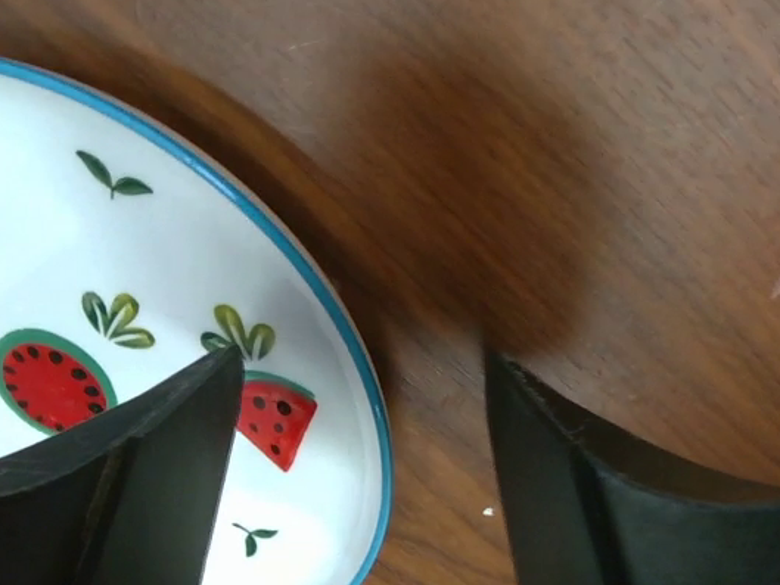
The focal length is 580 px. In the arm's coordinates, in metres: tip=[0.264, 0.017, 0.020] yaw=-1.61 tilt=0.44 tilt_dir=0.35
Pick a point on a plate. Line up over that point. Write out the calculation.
Plate: pixel (90, 252)
Going straight down, the gripper lands at: (361, 366)
Offset right in the image ≈ -0.072 m
Offset up in the image ≈ 0.026 m
Image right, in the arm's axes = (cos(yaw), sin(yaw)) = (cos(-1.61), sin(-1.61)) = (-0.039, -0.999)
Image up, in the arm's axes = (-sin(yaw), cos(yaw)) = (0.999, -0.039)
Move = offset right * image right + offset up * image up = -0.072 * (-0.039, -0.999) + 0.026 * (0.999, -0.039) = (0.029, 0.071) m
Goal = tip + move = (0.264, 0.017) + (0.029, 0.071) = (0.293, 0.088) m
Distance to move = sqrt(0.029^2 + 0.071^2) = 0.077 m
Already lined up (within 0.02 m)? 0.077 >= 0.02, so no
